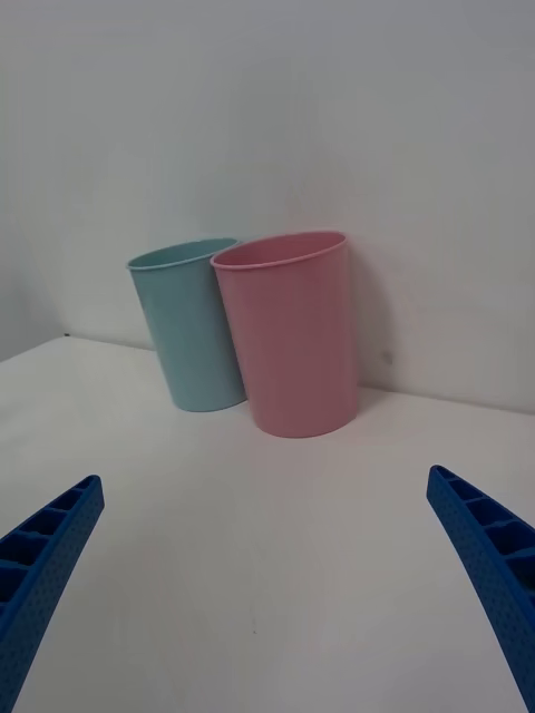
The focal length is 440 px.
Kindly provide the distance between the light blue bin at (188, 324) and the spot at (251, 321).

My estimate is 13.1cm.

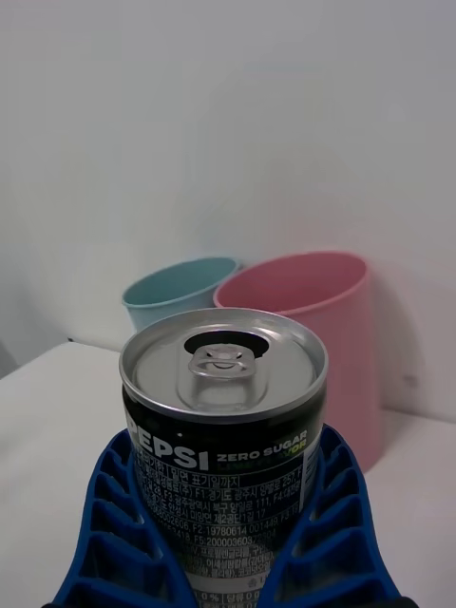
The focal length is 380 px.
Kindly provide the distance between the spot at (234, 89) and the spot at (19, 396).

My estimate is 71.7cm.

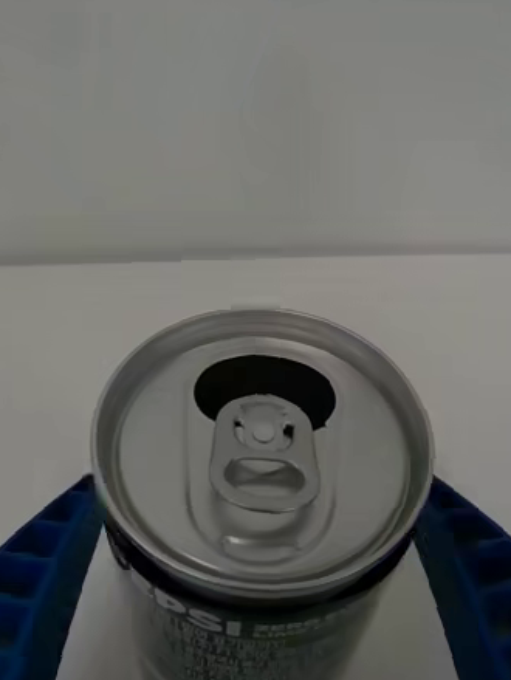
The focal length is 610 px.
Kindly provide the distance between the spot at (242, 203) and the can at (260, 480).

My estimate is 20.1cm.

